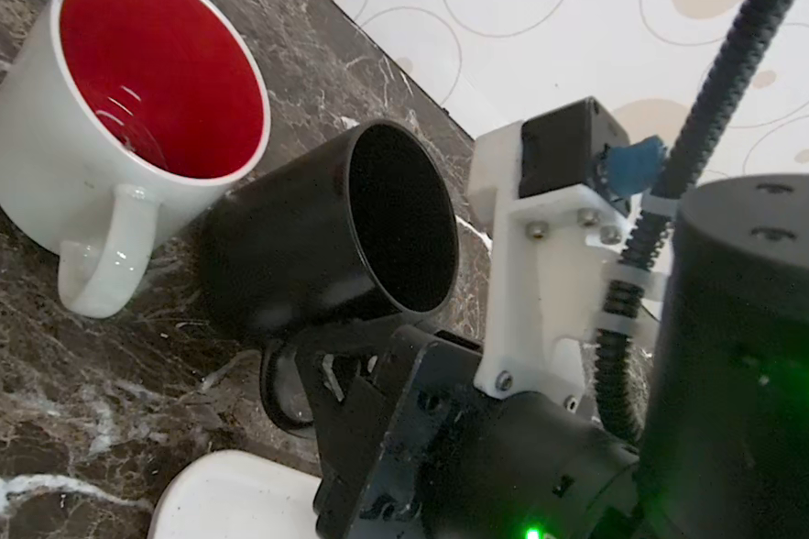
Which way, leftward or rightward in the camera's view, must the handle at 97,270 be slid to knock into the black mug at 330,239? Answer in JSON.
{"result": "rightward"}
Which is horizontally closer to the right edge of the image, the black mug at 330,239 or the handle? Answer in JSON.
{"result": "the black mug"}
